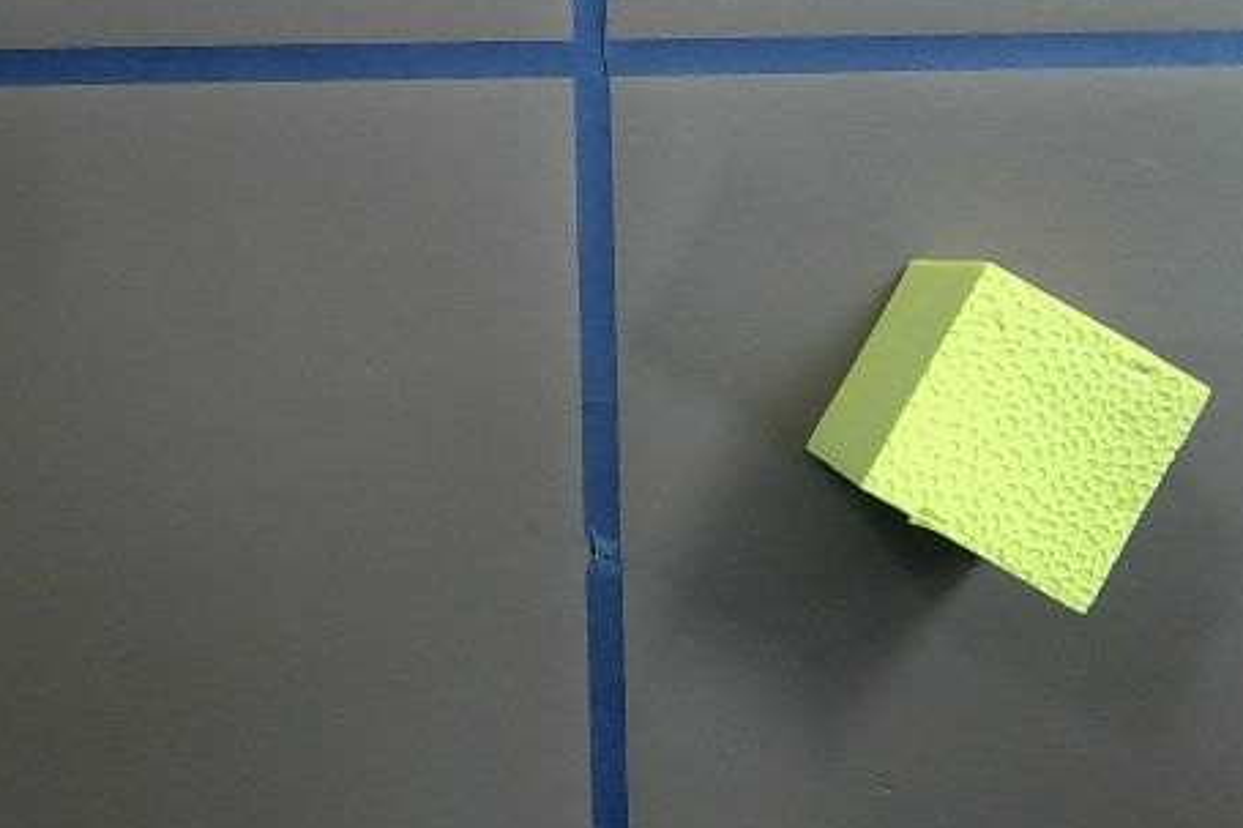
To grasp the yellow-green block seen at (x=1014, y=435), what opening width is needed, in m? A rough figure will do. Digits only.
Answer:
0.08
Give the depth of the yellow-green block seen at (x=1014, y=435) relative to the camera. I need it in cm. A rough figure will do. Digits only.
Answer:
29
